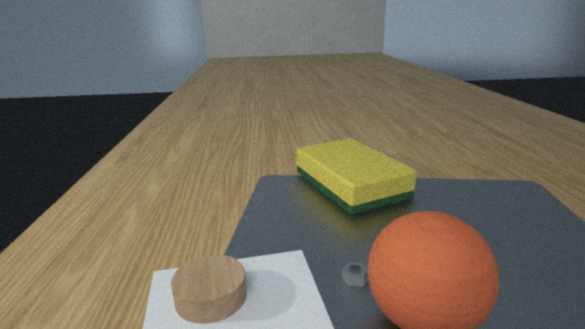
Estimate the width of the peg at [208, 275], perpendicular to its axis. About 0.036 metres.
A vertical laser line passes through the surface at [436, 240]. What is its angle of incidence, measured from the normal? About 25°.
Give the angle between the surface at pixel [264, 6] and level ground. About 90°.
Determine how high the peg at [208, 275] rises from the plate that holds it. About 0.013 metres.
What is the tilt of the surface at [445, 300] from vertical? About 14°.
